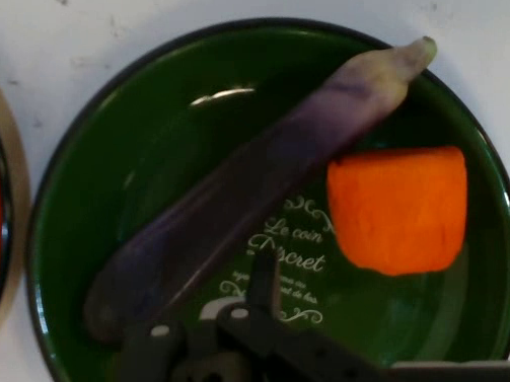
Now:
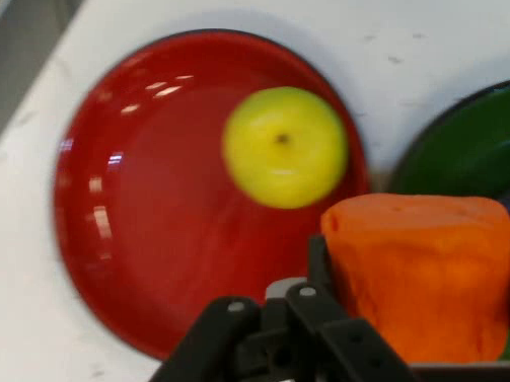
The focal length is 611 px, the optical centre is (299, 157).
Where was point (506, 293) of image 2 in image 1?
moved
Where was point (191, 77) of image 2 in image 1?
out of view
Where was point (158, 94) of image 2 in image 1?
out of view
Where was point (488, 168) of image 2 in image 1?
[193, 155]
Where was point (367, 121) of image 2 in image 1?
[23, 91]
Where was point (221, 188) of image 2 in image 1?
out of view
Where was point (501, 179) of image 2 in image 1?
[210, 170]
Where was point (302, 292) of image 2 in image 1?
on the gripper
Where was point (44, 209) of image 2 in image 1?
out of view
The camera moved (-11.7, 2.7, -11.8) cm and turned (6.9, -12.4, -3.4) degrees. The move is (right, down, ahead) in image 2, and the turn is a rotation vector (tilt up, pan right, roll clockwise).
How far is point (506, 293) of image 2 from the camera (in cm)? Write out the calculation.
Match in image 1: it moved, so can't triangulate
Depth by eye: about 15.8 cm
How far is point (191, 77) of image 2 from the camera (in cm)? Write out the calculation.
Match in image 1: out of view, so can't triangulate
Depth by eye: about 47.4 cm
